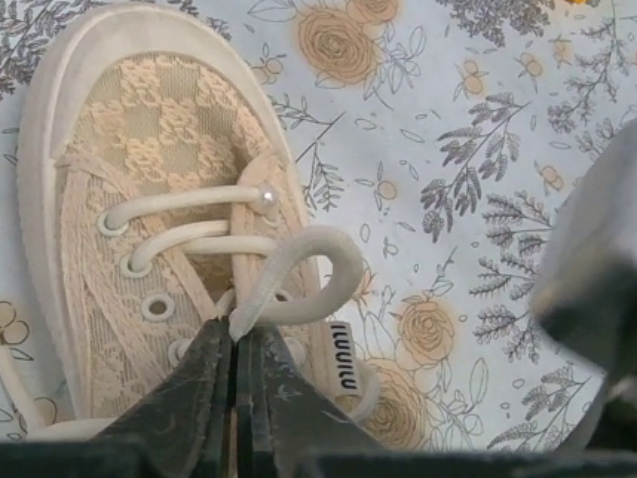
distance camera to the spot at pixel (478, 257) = 30.2 cm
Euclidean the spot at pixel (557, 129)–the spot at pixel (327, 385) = 23.9 cm
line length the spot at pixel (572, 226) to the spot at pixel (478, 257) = 19.6 cm
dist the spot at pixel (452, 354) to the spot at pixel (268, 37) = 16.4 cm
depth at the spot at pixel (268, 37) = 29.7 cm
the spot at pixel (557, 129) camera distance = 35.6 cm
